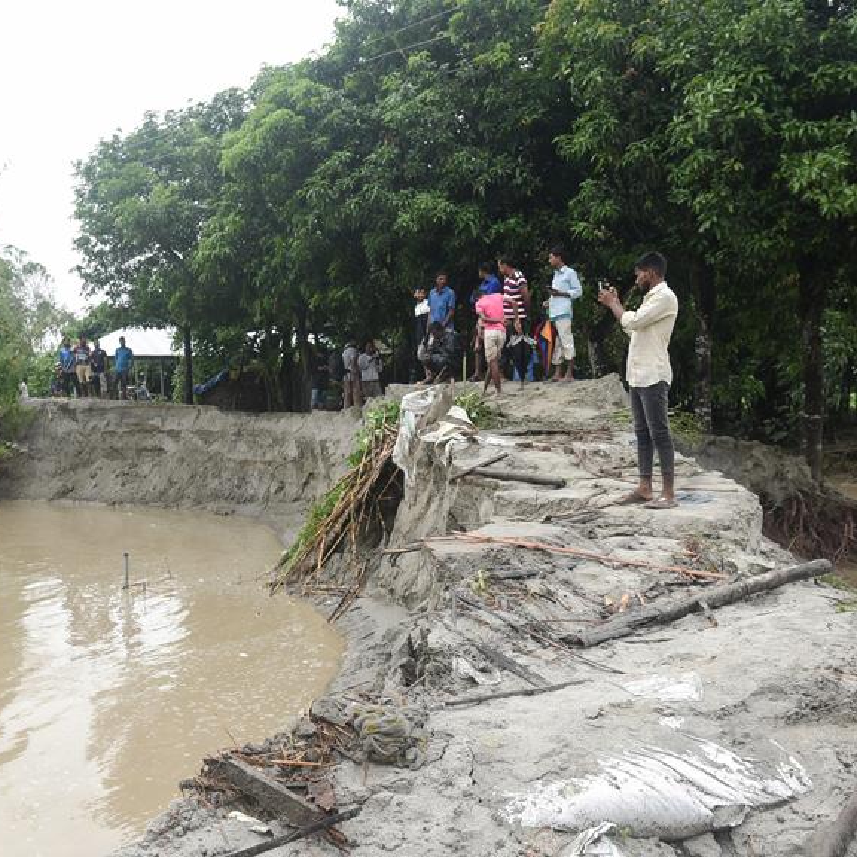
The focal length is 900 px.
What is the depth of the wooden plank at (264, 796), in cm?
283.4
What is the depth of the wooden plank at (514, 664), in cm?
394.7
